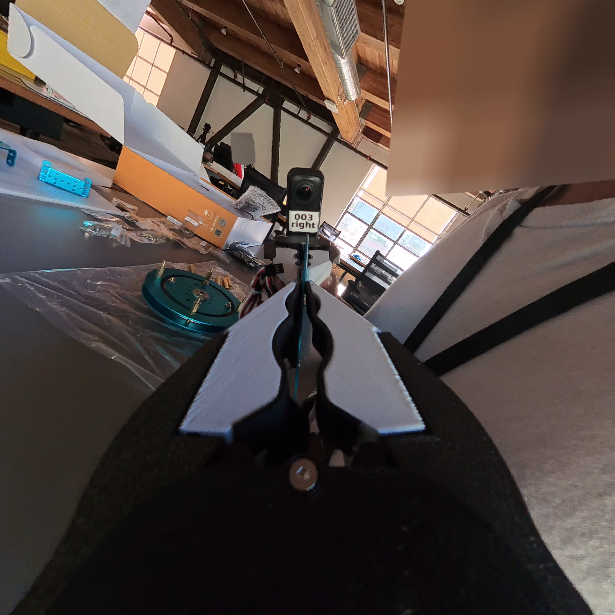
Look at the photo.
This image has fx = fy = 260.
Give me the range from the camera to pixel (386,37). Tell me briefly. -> The z-distance from the camera to pixel (386,37) is 110.2 inches.
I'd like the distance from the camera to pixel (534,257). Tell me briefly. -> The distance from the camera to pixel (534,257) is 8.5 inches.
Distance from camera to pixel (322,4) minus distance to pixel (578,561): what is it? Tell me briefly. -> The additional distance from the camera to pixel (322,4), beyond pixel (578,561), is 103.9 inches.
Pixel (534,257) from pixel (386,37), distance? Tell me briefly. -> The estimated distance from pixel (386,37) to pixel (534,257) is 154.7 inches.
